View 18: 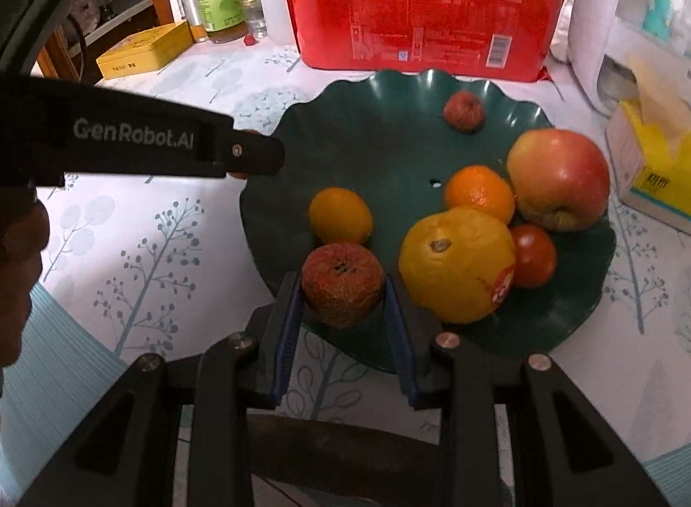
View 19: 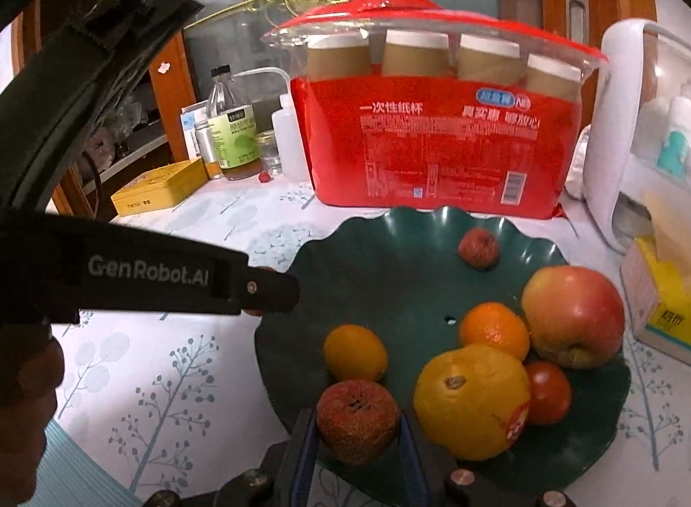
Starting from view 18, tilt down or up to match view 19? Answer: up
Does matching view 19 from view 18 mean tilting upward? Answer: yes
